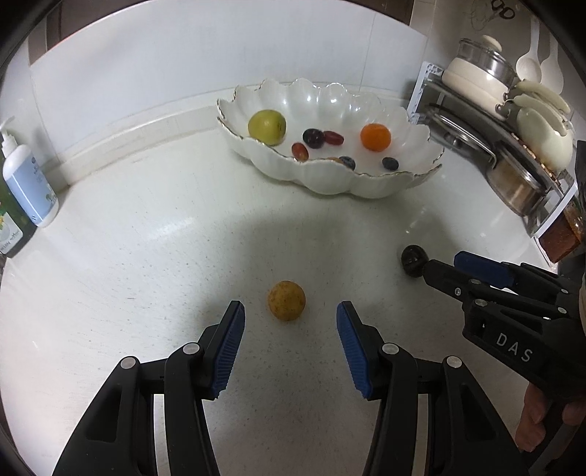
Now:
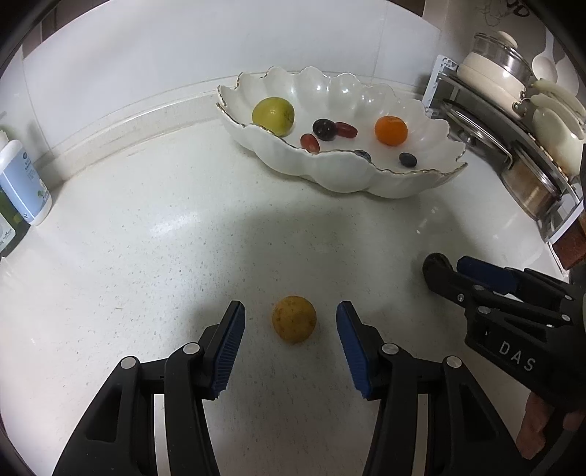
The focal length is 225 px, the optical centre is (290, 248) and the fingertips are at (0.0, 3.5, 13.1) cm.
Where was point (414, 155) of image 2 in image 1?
[396, 159]
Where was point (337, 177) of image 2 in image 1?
[322, 182]
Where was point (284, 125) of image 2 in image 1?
[276, 135]
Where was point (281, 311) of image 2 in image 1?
[275, 292]
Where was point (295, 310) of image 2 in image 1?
[287, 291]
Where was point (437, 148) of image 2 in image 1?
[418, 151]
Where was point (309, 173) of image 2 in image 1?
[298, 178]
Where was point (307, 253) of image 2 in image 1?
[299, 248]
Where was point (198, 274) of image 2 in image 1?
[203, 266]
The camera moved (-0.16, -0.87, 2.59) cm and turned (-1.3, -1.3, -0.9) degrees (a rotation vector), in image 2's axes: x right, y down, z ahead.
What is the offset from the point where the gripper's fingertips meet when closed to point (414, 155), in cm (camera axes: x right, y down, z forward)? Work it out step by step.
Match in image 1: (396, 159)
Lens distortion: too large to triangulate
Depth ≈ 23.7 cm
Right of the camera ≈ 15.8 cm
Down from the camera ≈ -11.9 cm
From the fingertips = (right, down, depth) - fingertips = (15.8, -11.9, 23.7) - (0.0, 3.5, 13.1) = (15.8, -15.4, 10.6) cm
Would closing now pinch that exact spot? no
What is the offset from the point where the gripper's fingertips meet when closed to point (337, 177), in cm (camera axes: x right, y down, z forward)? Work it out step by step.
Match in image 1: (322, 182)
Lens distortion: small
Corrected for the turn = (322, 182) rotated by (1.3, 1.3, 0.9) degrees = (329, 177)
Parallax in x = 329 - 337 = -8 px, too small to triangulate
Depth ≈ 15.2 cm
Right of the camera ≈ 3.3 cm
Down from the camera ≈ -5.0 cm
From the fingertips = (right, down, depth) - fingertips = (3.3, -5.0, 15.2) - (0.0, 3.5, 13.1) = (3.3, -8.5, 2.1) cm
Would closing now pinch that exact spot? no
